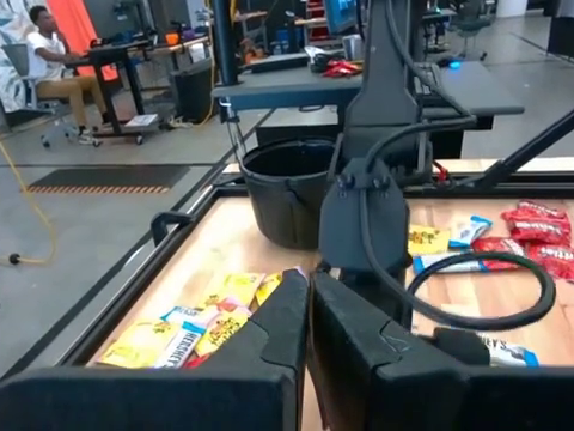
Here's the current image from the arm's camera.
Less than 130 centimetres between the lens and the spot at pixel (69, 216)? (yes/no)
no
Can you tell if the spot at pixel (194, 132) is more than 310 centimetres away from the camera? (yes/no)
yes
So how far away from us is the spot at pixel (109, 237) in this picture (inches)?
95.5 inches
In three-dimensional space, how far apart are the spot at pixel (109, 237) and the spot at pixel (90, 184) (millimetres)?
1052 millimetres
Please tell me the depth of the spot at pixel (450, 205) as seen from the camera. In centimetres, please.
68.1 centimetres
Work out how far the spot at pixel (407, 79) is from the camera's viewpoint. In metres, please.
0.352 metres
